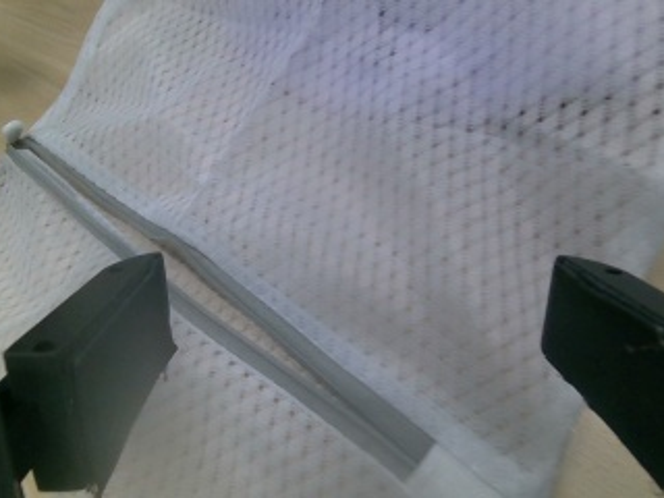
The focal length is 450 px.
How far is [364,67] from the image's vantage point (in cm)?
18.5

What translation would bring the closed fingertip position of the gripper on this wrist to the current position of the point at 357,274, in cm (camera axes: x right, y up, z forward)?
(0.5, -0.3, 4.6)

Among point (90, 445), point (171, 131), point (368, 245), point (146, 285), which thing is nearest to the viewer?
point (90, 445)

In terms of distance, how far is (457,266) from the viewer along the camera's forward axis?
15.1 cm

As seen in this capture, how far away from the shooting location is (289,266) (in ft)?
0.542

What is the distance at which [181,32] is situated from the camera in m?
0.231

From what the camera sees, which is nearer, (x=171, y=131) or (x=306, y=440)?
(x=306, y=440)

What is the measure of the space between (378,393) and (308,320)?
0.111 feet

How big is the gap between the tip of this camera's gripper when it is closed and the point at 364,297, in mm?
44

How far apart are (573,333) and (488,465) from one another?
6.9 cm

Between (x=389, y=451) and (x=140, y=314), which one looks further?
(x=389, y=451)

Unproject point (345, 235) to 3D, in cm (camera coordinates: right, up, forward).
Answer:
(0.5, 0.5, 16.4)

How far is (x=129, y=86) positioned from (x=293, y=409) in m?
0.181

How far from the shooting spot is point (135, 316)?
79 millimetres

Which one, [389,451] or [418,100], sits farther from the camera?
[418,100]

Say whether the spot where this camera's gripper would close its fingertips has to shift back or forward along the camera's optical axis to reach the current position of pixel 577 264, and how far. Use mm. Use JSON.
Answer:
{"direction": "back", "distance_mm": 28}

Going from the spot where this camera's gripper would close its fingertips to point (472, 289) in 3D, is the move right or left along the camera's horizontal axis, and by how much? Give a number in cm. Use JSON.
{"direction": "right", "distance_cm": 4.1}

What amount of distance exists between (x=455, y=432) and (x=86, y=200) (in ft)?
0.616

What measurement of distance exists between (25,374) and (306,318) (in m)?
0.104

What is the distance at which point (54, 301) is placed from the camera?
188 millimetres

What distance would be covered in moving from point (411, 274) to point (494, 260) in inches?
1.07

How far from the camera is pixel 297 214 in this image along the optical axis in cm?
17.2

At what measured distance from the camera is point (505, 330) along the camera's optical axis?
14.3 centimetres

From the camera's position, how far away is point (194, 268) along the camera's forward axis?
181 mm

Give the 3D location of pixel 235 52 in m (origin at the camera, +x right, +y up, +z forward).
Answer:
(-0.047, 0.096, 0.217)

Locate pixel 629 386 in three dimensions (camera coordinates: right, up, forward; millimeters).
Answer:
(47, -22, 73)

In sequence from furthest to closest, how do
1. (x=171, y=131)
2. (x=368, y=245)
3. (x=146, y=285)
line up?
(x=171, y=131), (x=368, y=245), (x=146, y=285)
